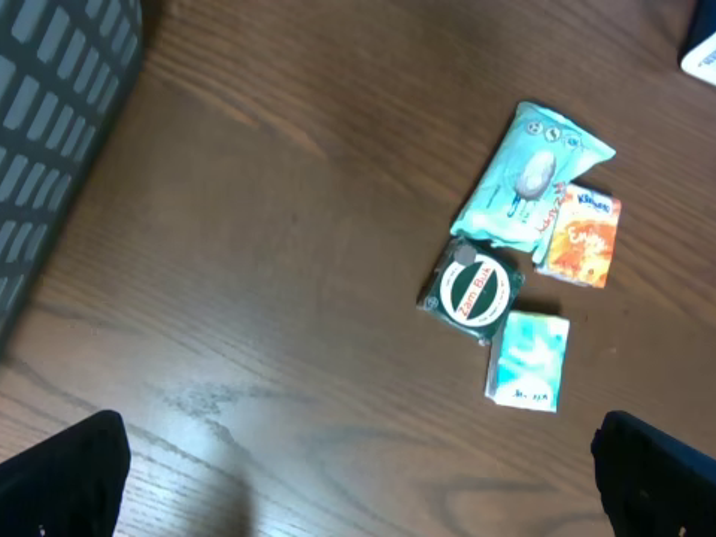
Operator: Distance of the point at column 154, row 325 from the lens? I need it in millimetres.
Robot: About 374 mm.
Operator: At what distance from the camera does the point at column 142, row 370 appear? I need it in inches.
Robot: Maybe 14.7 in.
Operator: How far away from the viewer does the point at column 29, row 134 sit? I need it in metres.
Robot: Roughly 0.251 m from the viewpoint.
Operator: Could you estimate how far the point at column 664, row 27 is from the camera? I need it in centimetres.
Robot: Approximately 42.8 cm.
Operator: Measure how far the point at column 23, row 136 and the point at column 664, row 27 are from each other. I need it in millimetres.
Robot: I'd say 503 mm.
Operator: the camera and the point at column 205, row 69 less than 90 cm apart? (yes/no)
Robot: Yes.
